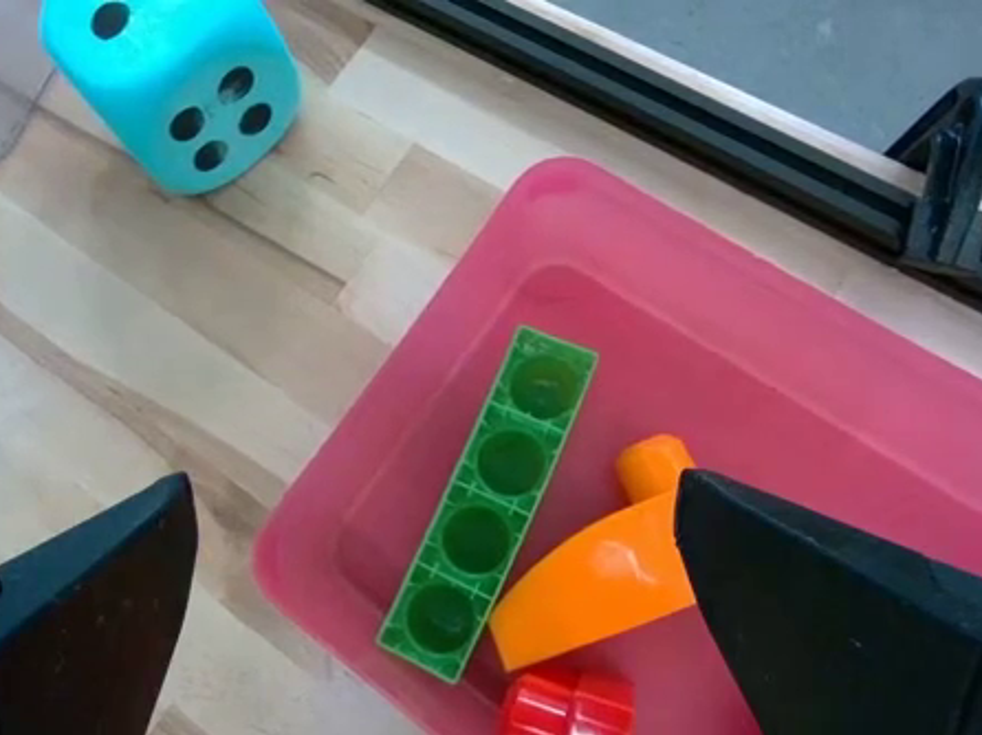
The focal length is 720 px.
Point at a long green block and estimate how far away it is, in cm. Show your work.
Pixel: (489, 507)
Edges: (417, 662), (562, 342)
Span in the image = sqrt((562 - 417)^2 + (662 - 342)^2) = 351 px
Physical span ≈ 12.5 cm
Depth = focal length * physical span / span in the image = 720 * 12.5 / 351 = 25.6 cm
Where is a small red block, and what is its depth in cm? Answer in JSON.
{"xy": [566, 716], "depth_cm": 21.6}
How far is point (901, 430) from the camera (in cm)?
27.3
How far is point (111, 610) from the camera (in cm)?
7.8
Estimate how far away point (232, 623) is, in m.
0.299
